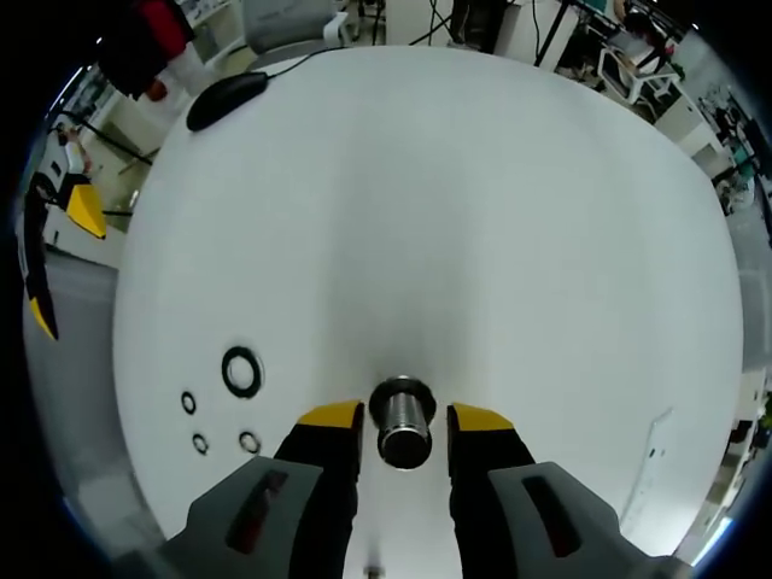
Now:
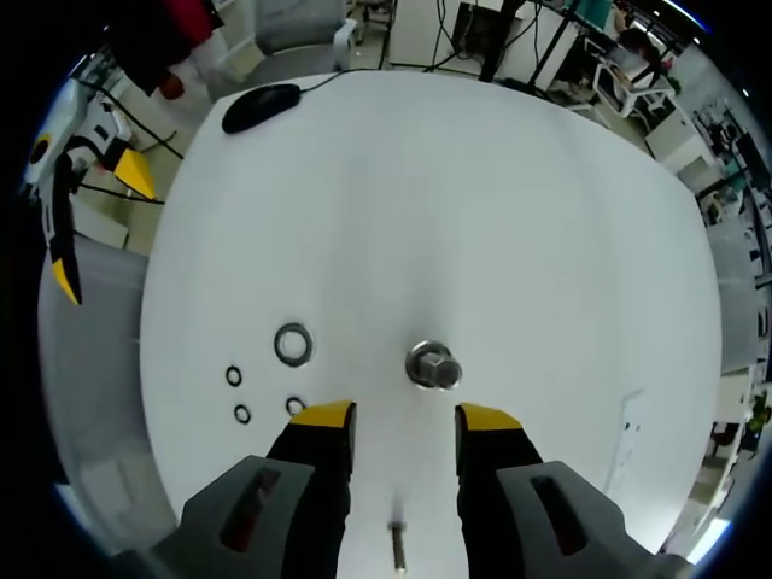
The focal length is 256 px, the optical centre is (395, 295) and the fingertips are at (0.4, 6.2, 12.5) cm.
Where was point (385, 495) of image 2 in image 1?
[359, 539]
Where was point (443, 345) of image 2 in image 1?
[418, 380]
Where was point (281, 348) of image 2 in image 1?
[229, 375]
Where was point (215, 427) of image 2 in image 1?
[177, 456]
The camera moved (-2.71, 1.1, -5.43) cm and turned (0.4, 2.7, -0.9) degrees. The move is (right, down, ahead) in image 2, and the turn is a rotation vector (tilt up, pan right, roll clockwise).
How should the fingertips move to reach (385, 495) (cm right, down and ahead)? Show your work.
Match in image 1: (359, 539)
Lens distortion: too large to triangulate
Depth by eye ≈ 17.0 cm
Right of the camera ≈ -0.8 cm
Down from the camera ≈ 17.1 cm
Offset = (right, down, depth) - fingertips = (-0.8, 17.1, 17.0) - (0.4, 6.2, 12.5) = (-1.2, 10.9, 4.5) cm
Between the fingers? no
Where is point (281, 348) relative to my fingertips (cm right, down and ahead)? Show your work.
Match in image 1: (229, 375)
Lens distortion: too large to triangulate
Depth by eye ≈ 19.1 cm
Right of the camera ≈ -9.3 cm
Down from the camera ≈ 4.3 cm
Offset = (right, down, depth) - fingertips = (-9.3, 4.3, 19.1) - (0.4, 6.2, 12.5) = (-9.7, -1.9, 6.6) cm
Between the fingers? no
